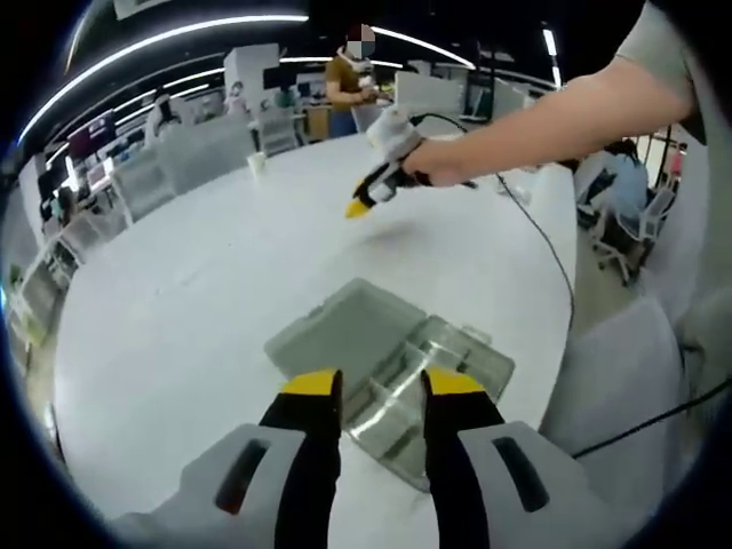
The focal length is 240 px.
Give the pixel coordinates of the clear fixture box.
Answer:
(389, 366)

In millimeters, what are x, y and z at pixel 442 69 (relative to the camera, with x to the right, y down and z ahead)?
(1426, -4296, 3884)

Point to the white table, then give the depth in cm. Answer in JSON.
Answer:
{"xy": [195, 297], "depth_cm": 33.4}

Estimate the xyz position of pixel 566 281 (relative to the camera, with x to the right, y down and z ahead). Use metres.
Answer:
(0.377, 0.032, 0.374)

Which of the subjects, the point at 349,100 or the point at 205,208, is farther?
the point at 349,100

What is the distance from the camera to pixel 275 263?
1.327 feet

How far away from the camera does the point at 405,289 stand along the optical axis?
1.190 ft

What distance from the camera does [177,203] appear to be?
2.147 ft

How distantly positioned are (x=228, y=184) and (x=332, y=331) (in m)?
0.750

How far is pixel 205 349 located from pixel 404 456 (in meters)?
0.291

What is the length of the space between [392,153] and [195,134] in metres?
1.028

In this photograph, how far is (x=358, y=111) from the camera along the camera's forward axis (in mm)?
1243

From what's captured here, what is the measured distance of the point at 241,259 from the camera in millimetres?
413

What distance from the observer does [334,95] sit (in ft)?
3.971

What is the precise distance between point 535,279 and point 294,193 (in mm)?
615

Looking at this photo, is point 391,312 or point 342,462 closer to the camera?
point 342,462

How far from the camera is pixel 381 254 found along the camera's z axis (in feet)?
1.391

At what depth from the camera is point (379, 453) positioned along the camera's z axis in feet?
0.625

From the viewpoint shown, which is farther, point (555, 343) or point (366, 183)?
point (366, 183)
